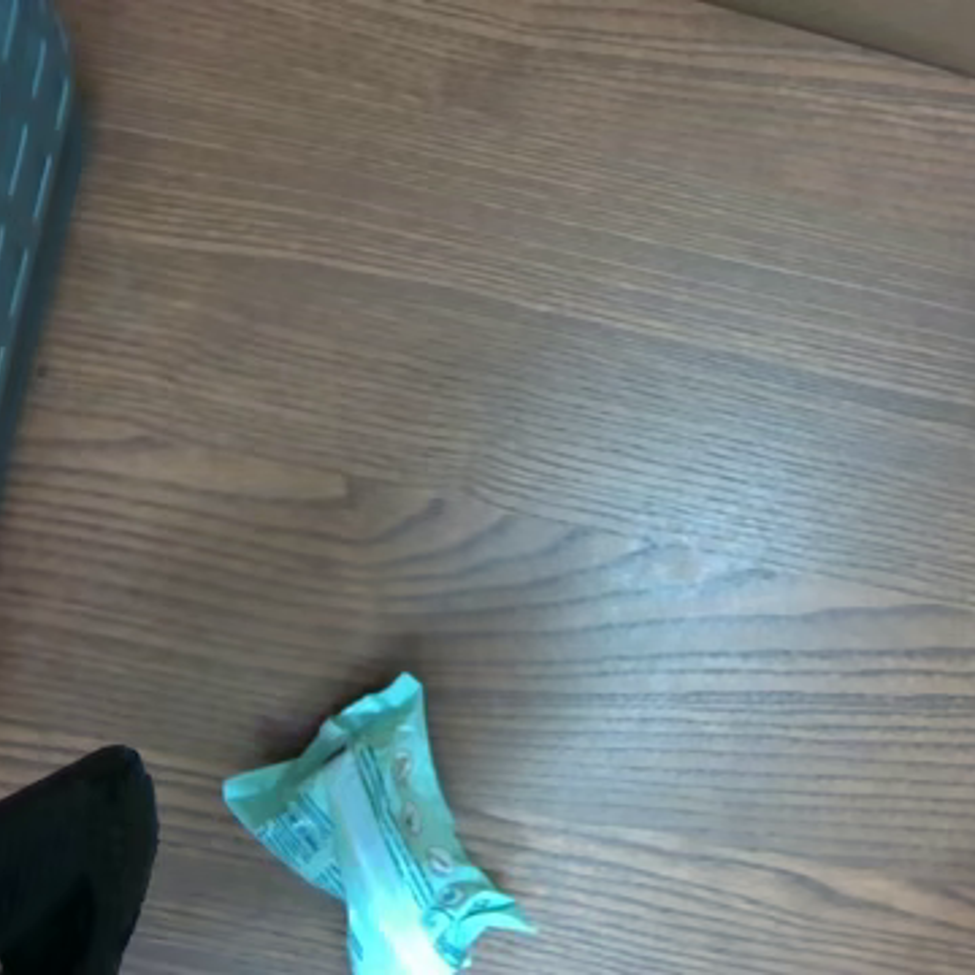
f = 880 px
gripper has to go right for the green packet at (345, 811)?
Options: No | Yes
No

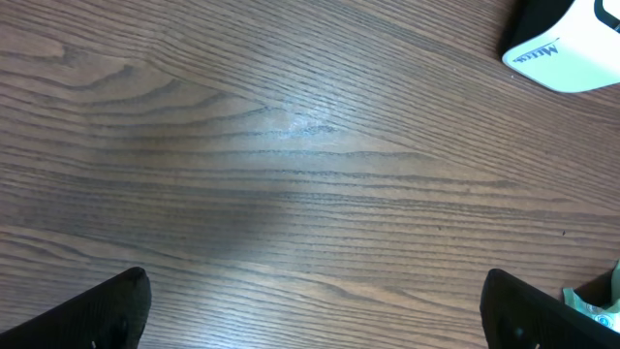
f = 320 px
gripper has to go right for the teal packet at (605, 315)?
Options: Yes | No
Yes

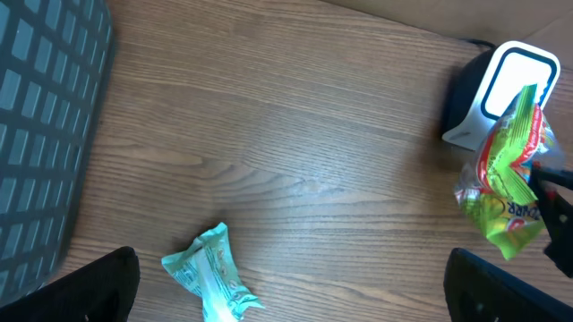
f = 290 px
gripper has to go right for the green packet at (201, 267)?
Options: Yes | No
No

